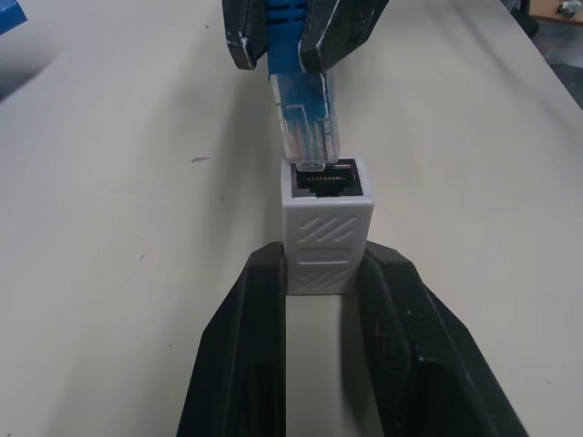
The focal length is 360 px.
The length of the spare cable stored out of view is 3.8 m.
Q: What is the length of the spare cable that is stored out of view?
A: The spare cable stored out of view is 3.8 m long.
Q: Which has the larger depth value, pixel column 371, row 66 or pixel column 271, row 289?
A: Pixel column 371, row 66
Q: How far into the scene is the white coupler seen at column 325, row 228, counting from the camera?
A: Approx. 8.2 centimetres
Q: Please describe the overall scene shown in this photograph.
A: Black gripper fingers hold a small white rectangular coupler above a pale surface. Another black gripper, reaching in from the top, holds a blue cable connector with a clear plastic tip at the coupler's opening. A blue object is partly visible at the upper left edge.
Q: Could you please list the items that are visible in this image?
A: The visible items are black gripper fingers, a white coupler, a blue connector with a clear plug, a pale surface, and a partly visible blue object at the upper left.
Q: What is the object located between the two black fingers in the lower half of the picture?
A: It is a small white plastic coupler with a dark socket opening.
